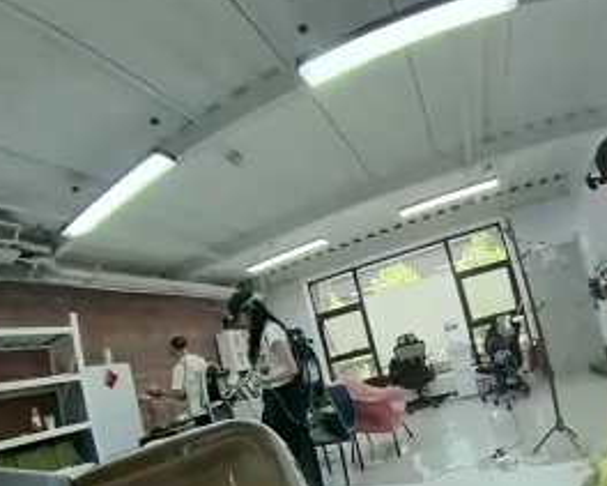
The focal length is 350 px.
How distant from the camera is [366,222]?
461.5cm

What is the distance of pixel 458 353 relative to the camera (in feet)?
12.931

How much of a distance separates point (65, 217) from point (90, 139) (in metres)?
1.051

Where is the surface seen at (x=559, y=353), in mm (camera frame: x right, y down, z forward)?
(3117, 1193, 3378)

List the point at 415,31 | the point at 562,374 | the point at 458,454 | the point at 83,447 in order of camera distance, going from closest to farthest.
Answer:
1. the point at 415,31
2. the point at 458,454
3. the point at 83,447
4. the point at 562,374

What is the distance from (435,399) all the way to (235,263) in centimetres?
323.7

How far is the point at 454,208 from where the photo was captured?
4.501 m

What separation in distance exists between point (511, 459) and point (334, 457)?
70.19 inches

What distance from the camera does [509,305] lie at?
12.694 ft

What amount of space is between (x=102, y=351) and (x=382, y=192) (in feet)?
11.538

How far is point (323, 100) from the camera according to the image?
260.5cm

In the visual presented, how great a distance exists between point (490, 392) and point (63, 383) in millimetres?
4703

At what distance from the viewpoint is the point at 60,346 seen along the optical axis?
299.3 centimetres

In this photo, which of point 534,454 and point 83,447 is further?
point 83,447

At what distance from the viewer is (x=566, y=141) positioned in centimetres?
334.3

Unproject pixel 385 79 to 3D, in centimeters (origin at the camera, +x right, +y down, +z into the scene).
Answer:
(54.7, -119.4, 248.2)

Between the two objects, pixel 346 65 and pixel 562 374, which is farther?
pixel 562 374

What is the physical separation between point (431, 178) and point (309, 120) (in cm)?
149.9

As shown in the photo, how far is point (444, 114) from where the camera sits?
2927 millimetres

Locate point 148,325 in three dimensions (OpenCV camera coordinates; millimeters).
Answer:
(-1959, 948, 4181)

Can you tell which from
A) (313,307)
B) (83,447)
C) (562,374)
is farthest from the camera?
(313,307)

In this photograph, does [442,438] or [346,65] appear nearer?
[346,65]

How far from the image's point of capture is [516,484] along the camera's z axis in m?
0.381
